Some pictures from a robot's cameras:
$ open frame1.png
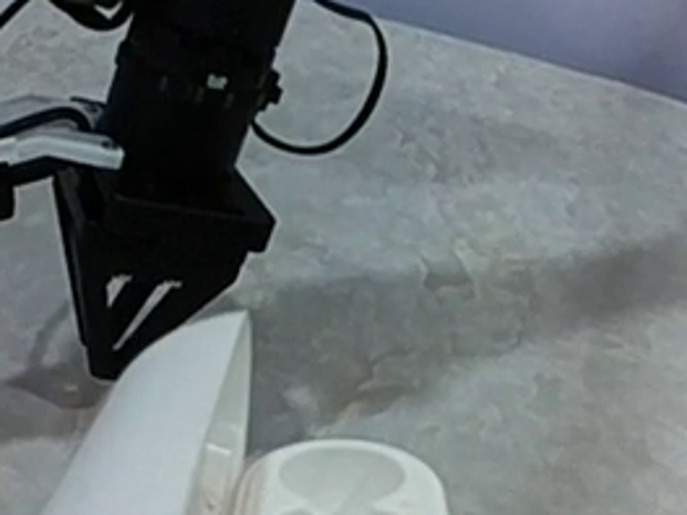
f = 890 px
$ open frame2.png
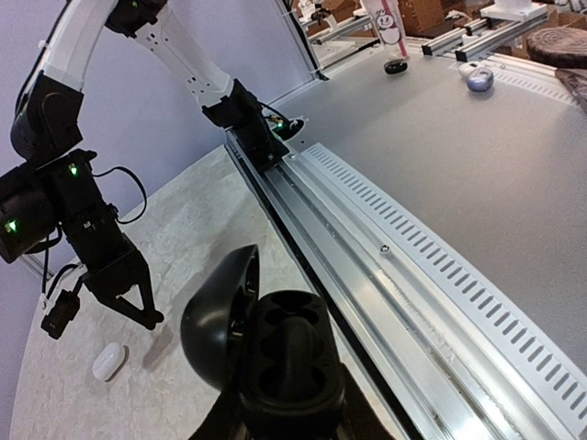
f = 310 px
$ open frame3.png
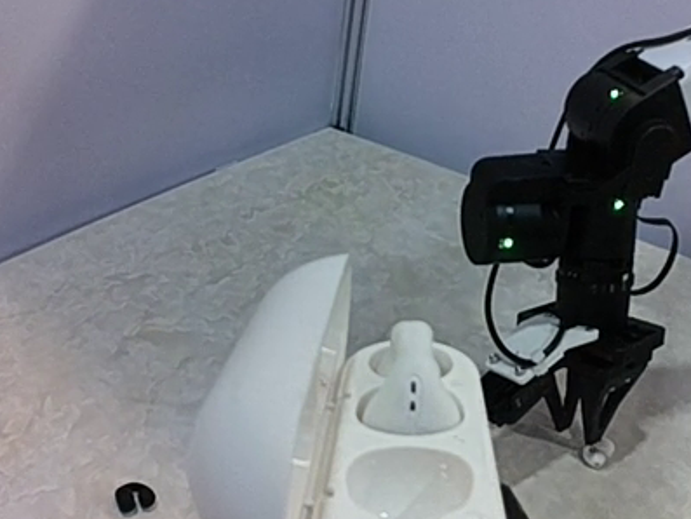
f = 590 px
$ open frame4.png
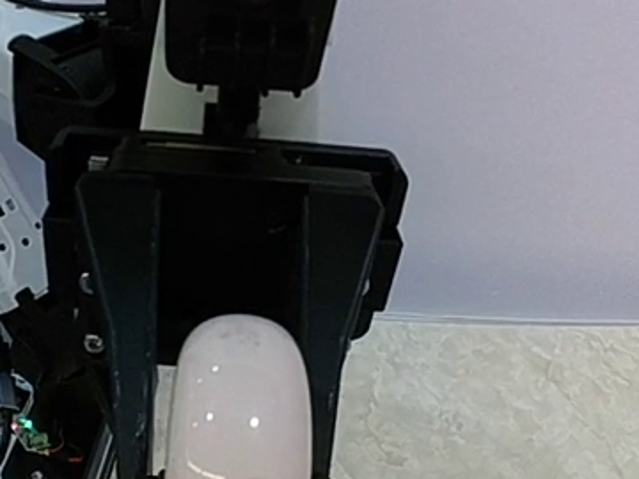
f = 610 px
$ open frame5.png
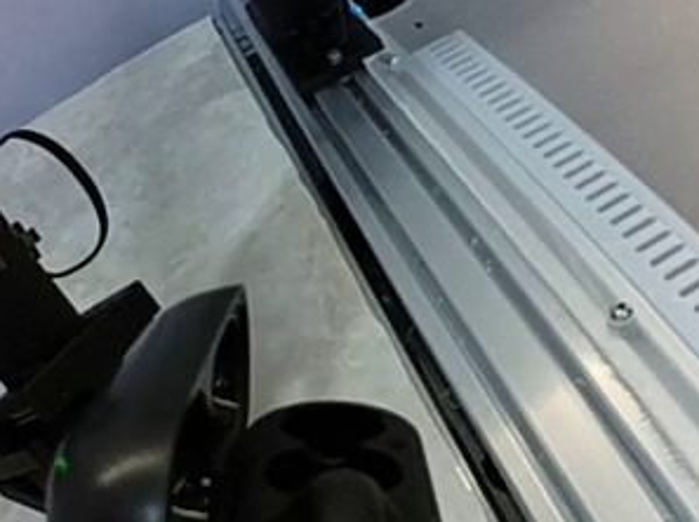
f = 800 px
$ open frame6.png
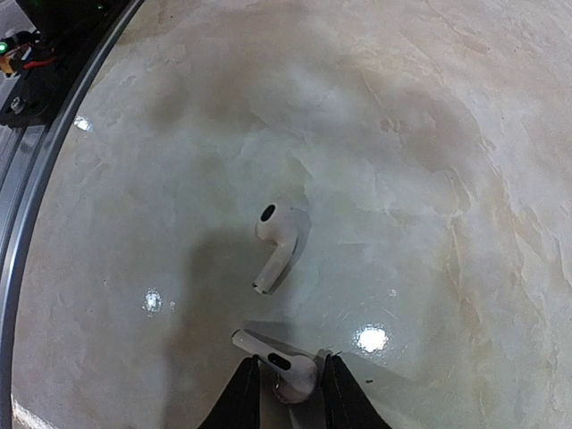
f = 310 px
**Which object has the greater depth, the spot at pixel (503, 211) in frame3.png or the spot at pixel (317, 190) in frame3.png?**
The spot at pixel (317, 190) in frame3.png.

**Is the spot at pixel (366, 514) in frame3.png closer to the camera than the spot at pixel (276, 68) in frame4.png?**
Yes.

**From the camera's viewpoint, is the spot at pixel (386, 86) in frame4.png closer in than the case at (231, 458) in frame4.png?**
No.

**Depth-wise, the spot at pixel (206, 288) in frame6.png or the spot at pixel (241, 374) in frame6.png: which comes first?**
The spot at pixel (241, 374) in frame6.png.

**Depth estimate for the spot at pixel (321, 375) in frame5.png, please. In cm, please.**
Approximately 37 cm.

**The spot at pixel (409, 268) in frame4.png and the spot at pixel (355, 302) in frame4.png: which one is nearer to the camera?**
The spot at pixel (355, 302) in frame4.png.

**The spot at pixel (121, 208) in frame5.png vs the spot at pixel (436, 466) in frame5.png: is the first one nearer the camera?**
No.

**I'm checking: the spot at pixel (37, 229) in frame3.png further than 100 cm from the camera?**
No.

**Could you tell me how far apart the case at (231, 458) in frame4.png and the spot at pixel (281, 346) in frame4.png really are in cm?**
Approximately 2 cm.

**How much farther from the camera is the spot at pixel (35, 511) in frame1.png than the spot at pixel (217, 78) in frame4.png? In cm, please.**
22 cm.

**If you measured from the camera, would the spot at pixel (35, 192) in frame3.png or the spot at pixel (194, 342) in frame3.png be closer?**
The spot at pixel (194, 342) in frame3.png.

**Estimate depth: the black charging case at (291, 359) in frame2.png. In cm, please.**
Approximately 7 cm.

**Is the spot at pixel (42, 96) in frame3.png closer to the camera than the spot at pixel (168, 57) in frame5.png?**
Yes.

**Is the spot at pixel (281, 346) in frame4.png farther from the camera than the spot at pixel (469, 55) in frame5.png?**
No.

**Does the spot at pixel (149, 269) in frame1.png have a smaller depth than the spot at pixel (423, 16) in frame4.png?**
Yes.

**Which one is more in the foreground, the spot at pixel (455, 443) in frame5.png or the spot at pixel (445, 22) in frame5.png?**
The spot at pixel (455, 443) in frame5.png.

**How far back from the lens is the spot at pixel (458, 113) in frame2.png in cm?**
Approximately 43 cm.

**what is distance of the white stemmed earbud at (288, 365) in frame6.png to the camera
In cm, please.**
Approximately 9 cm.

